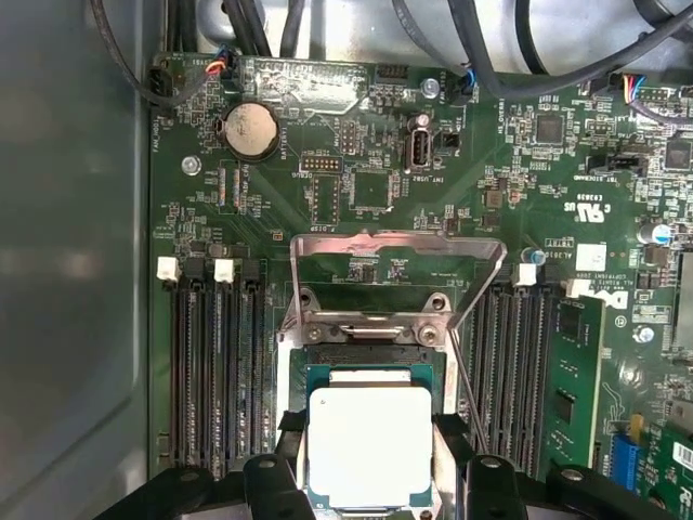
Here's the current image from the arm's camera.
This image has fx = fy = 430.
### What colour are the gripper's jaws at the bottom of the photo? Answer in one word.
Black

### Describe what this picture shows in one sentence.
A black gripper is positioned at a processor by the open socket of a computer motherboard, with memory slots on both sides and cables running along the top.

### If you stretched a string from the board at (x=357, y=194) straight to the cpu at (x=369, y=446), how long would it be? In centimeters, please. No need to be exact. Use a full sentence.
The board at (x=357, y=194) and the cpu at (x=369, y=446) are 10 cm apart.

